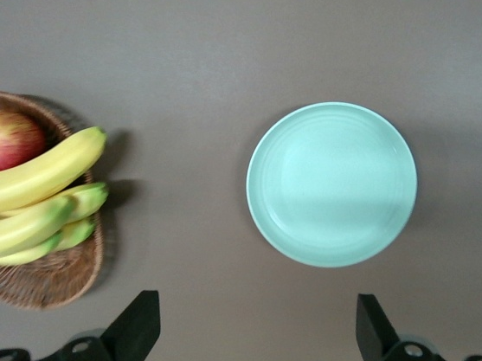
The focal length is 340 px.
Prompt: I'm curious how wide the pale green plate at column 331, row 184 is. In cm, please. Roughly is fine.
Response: 20cm.

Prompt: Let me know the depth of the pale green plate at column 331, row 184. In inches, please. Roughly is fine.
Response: 16in.

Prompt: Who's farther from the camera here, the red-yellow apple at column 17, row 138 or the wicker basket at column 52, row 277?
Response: The wicker basket.

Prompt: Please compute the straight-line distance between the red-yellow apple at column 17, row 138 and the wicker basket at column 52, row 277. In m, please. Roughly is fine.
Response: 0.20m.

